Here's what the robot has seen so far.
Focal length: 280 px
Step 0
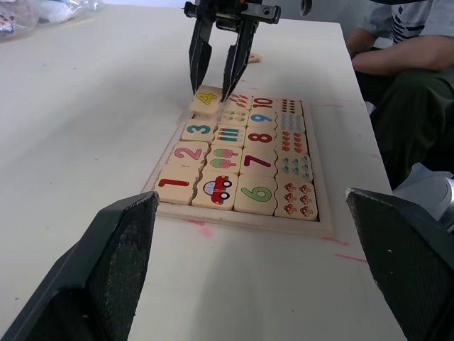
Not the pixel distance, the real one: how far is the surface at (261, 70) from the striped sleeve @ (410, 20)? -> 74.5cm.
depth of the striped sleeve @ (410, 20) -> 84.7cm.
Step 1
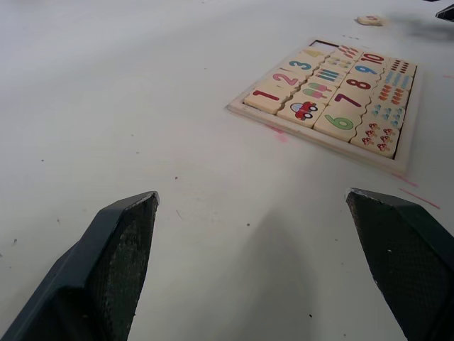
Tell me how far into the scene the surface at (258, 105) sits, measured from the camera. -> 21.6cm.
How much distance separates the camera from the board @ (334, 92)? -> 24.1cm.
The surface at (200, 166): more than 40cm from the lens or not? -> No.
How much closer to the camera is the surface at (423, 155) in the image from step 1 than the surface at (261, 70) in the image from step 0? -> 21.7cm.
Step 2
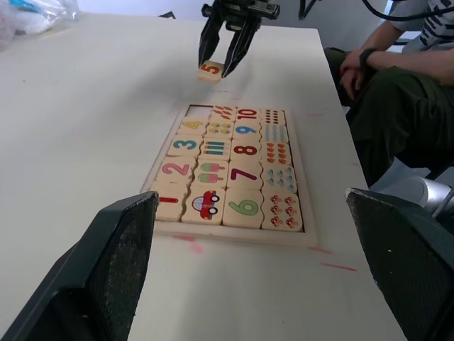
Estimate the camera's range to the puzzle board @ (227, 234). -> 18.8cm.
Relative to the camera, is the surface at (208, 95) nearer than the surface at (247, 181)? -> No.
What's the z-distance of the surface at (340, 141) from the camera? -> 29.2cm.
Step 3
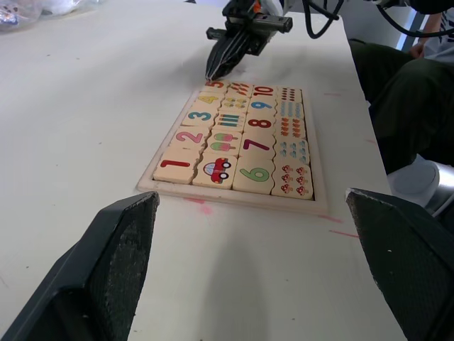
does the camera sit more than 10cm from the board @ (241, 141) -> Yes.
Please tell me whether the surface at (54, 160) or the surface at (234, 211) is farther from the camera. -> The surface at (54, 160).
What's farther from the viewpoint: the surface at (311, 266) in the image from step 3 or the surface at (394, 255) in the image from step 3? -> The surface at (311, 266) in the image from step 3.
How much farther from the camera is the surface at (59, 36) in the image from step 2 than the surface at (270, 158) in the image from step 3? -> 35.6cm.
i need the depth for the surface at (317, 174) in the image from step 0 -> 22.3cm.
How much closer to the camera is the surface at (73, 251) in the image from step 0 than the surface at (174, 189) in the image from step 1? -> 9.0cm.
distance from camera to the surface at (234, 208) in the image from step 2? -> 20.4cm.
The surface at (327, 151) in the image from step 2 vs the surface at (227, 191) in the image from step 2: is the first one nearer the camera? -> No.
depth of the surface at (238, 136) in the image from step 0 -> 25.9cm.
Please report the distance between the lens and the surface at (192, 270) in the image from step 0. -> 15.3cm.
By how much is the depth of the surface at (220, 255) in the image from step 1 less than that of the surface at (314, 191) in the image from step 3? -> 7.3cm.
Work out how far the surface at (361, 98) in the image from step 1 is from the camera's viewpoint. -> 23.5cm.
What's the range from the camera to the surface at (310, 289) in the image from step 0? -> 14.8cm.
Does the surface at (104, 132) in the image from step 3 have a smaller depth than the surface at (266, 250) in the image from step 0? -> No.
